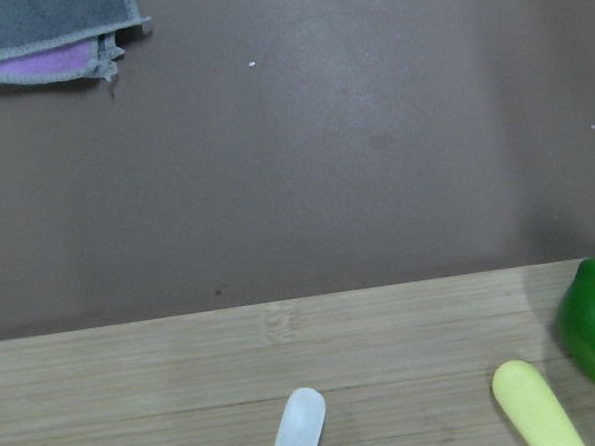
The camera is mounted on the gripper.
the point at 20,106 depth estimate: 29.3 cm
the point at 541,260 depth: 26.4 cm
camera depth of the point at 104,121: 28.9 cm
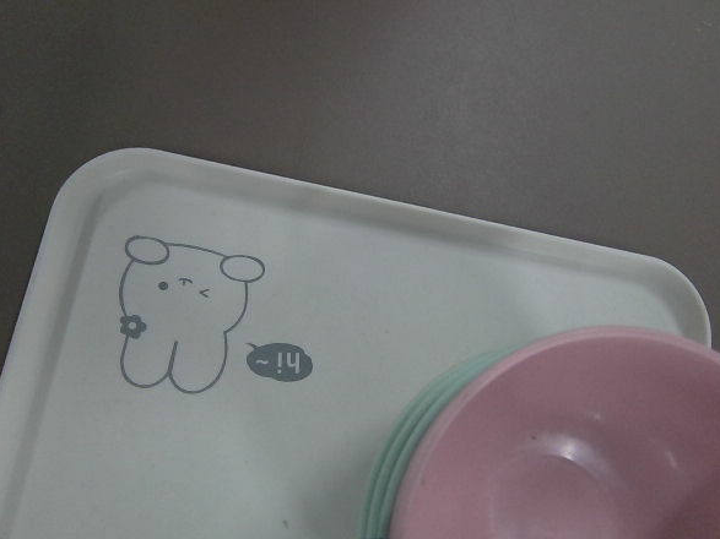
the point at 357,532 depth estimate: 23.8 cm
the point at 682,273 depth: 28.8 cm
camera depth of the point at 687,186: 31.4 cm
